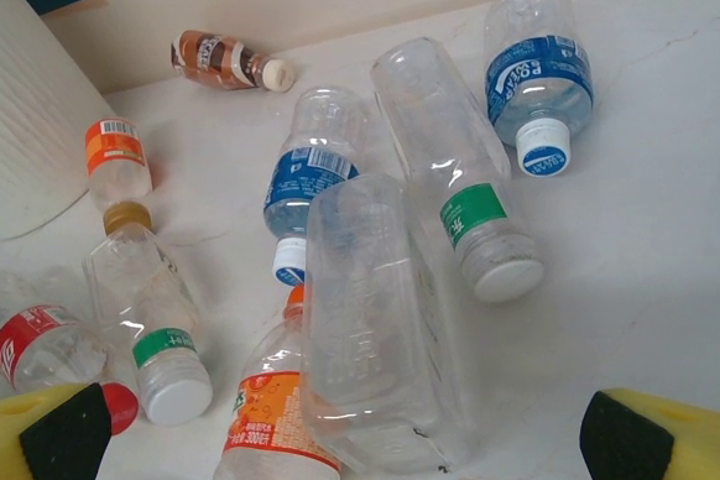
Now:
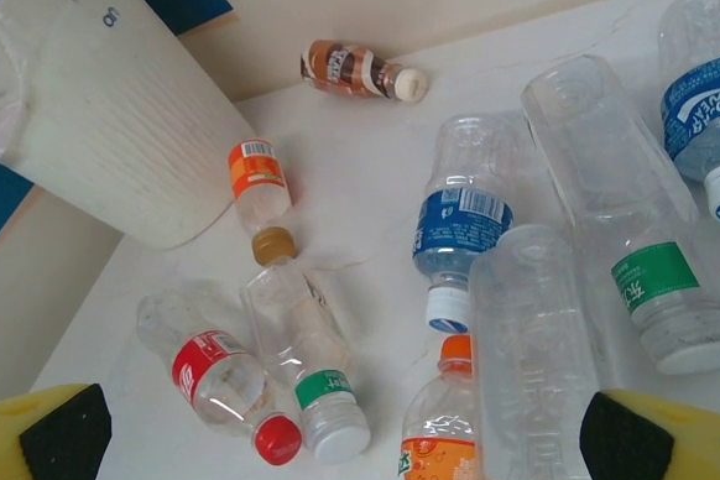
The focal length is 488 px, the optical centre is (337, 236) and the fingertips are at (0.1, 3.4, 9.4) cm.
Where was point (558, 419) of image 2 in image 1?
[376, 320]
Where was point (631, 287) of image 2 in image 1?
[454, 224]
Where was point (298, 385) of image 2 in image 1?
[136, 345]
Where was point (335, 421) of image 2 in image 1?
[173, 374]
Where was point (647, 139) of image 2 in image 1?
[470, 102]
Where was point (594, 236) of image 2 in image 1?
[425, 185]
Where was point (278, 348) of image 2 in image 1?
[117, 309]
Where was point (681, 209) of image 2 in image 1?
[495, 159]
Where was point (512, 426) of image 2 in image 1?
[336, 332]
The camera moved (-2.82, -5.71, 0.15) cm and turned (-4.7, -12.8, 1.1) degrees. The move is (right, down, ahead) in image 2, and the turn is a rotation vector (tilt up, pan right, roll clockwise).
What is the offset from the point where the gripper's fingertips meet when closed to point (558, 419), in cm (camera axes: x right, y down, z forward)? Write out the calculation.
Match in image 1: (376, 320)
Lens distortion: small
With the camera's turn undone = (376, 320) rotated by (4.7, 12.8, -1.1) degrees = (490, 280)
Parallax in y = 280 - 419 = -139 px
Pixels from centre = 280 - 236 = 44 px
Depth = (focal length * move down - pixels from centre * move ahead) / parallax = (488 * (-5.71) - 44 * 0.15) / (-139) = (-2786.48 - 6.6) / (-139) = -2793.08 / (-139) = 20.1 cm
Right of the camera: about 9.2 cm
Down from the camera: about 7.7 cm
Offset = (right, down, depth) - fingertips = (9.2, 7.7, 20.1) - (0.1, 3.4, 9.4) = (9.1, 4.3, 10.7) cm
Between the fingers? no
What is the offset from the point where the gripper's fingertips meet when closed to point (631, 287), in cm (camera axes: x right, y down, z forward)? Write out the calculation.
Match in image 1: (454, 224)
Lens distortion: small
With the camera's turn undone = (454, 224) rotated by (4.7, 12.8, -1.1) degrees = (578, 177)
Parallax in y = 177 - 287 = -110 px
Pixels from centre = 177 - 236 = -59 px
Depth = (focal length * move down - pixels from centre * move ahead) / parallax = (488 * (-5.71) - (-59) * 0.15) / (-110) = (-2786.48 - (-8.85)) / (-110) = -2777.63 / (-110) = 25.3 cm
Right of the camera: about 15.4 cm
Down from the camera: about 2.7 cm
Offset = (right, down, depth) - fingertips = (15.4, 2.7, 25.3) - (0.1, 3.4, 9.4) = (15.3, -0.7, 15.9) cm
Between the fingers? no
